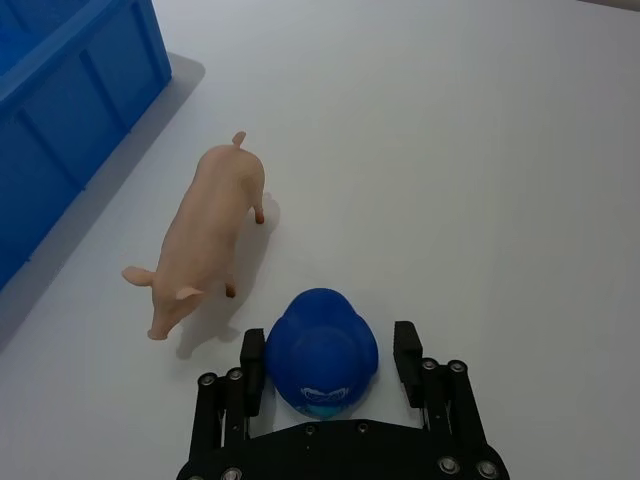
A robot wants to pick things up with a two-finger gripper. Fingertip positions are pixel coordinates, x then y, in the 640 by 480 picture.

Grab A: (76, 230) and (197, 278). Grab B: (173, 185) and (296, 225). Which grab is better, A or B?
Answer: B

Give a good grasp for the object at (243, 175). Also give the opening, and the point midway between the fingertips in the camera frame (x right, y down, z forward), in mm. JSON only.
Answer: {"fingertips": [[156, 224], [282, 262]], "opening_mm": 66, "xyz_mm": [-48, 1, 190]}

